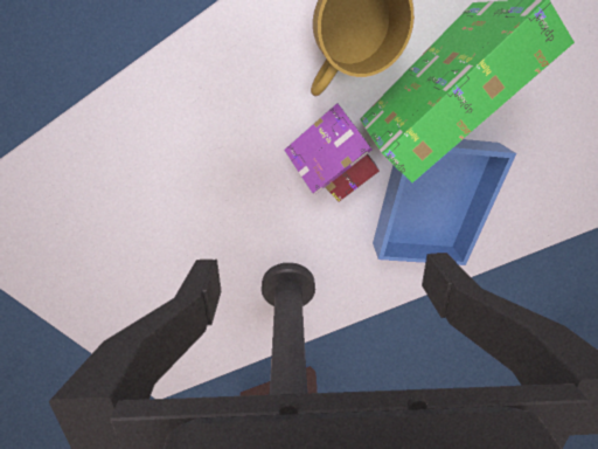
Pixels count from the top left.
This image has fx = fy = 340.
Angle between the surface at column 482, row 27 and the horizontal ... 90°
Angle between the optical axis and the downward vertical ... 32°
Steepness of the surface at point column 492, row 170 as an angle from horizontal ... 89°
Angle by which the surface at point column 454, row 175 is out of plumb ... 90°
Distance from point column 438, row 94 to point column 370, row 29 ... 0.128 m
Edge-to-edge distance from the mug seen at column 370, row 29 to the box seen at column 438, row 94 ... 0.040 m
